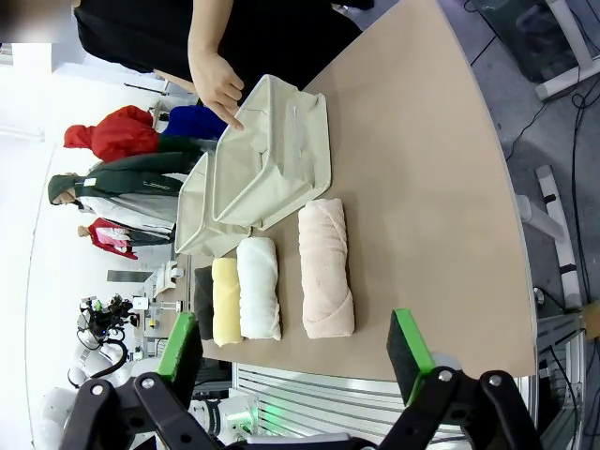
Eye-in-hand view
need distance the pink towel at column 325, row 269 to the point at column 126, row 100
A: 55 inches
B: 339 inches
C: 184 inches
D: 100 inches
C
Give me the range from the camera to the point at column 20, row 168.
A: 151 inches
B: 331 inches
A
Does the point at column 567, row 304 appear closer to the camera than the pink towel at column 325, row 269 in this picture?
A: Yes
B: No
B
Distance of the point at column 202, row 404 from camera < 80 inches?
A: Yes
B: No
A
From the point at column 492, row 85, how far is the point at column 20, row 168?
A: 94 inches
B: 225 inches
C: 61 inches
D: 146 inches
B
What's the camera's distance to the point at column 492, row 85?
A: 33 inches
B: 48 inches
B
